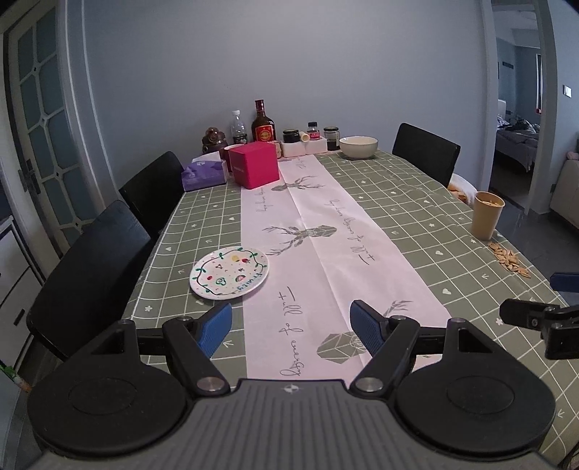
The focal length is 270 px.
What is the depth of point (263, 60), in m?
0.935
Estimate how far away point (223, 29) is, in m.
0.837
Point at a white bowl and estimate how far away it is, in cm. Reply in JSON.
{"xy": [358, 146], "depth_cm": 90.5}
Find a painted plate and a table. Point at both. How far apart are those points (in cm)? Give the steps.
Painted plate: at (229, 272), depth ≈ 47.7 cm
Table: at (398, 203), depth ≈ 65.4 cm
Offset across the image ≈ 41.9 cm
Depth offset = 65.4 - 47.7 = 17.7 cm
Total distance = √(offset across the image² + depth offset²) = √(41.9² + 17.7²) = 45.5 cm
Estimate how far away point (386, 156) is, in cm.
100.0
